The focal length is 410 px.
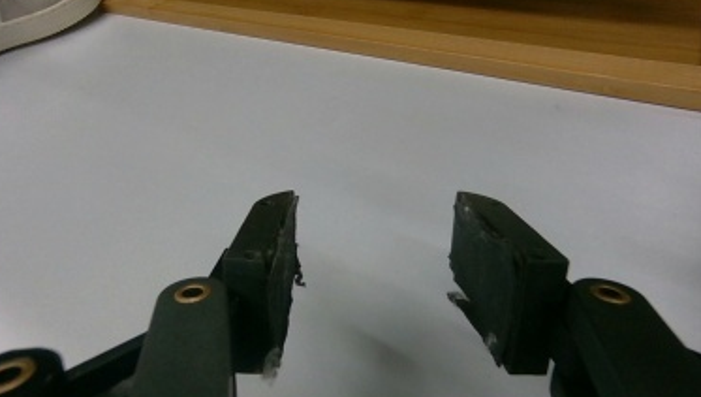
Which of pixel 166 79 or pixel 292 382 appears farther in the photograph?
pixel 166 79

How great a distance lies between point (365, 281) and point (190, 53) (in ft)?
0.729

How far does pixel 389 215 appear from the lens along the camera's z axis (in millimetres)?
164

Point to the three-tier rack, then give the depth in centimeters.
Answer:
(412, 29), 25.0 centimeters

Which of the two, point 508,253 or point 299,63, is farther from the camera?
point 299,63

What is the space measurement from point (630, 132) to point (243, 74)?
0.207 m

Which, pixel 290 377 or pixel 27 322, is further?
pixel 27 322

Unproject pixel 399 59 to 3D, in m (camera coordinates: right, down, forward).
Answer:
(0.028, -0.081, 0.237)

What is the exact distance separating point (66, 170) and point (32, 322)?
0.092 meters

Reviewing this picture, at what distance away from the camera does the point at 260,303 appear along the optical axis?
0.235 ft

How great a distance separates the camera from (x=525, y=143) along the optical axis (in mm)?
180

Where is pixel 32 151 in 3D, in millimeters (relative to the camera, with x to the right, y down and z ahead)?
(-185, -27, 231)

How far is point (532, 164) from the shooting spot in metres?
0.171

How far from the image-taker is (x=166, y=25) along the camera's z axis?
32.1 cm

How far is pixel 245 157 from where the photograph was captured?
20.0 cm

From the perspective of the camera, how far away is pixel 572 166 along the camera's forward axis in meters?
0.168

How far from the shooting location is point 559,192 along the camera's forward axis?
160 millimetres

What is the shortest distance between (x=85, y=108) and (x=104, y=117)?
0.023 metres
